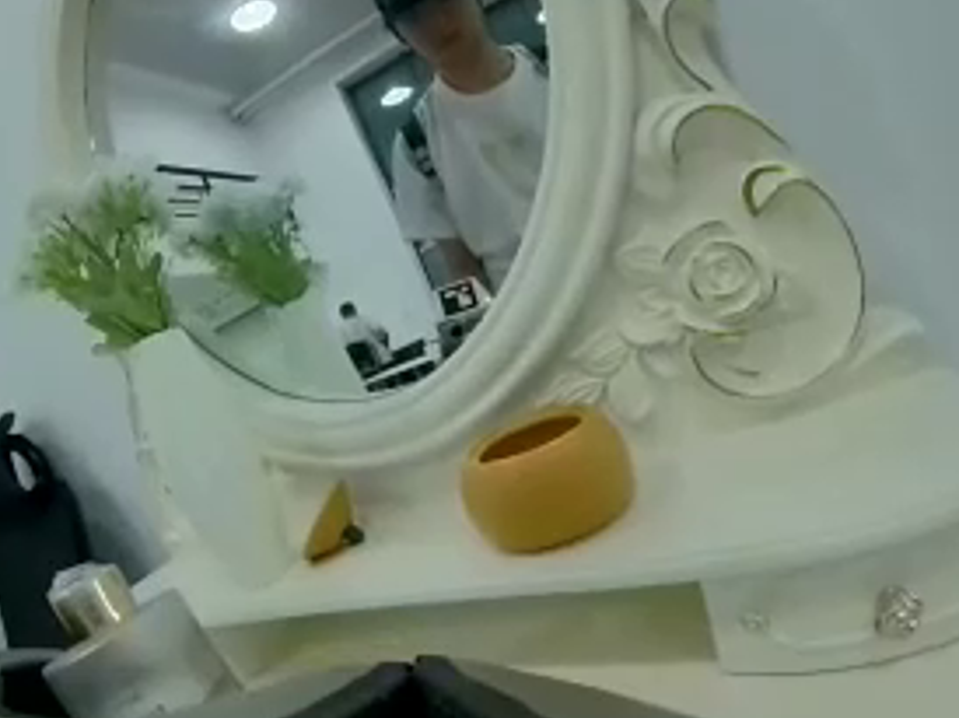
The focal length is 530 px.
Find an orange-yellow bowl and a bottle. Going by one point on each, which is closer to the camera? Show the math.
Orange-yellow bowl: at (551, 478), depth ≈ 26.4 cm
Bottle: at (103, 639), depth ≈ 16.9 cm
Compare the depths: 16.9 < 26.4
Closer to the camera: bottle
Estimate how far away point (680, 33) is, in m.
0.247
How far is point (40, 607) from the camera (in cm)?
71.9
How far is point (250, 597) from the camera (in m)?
0.378
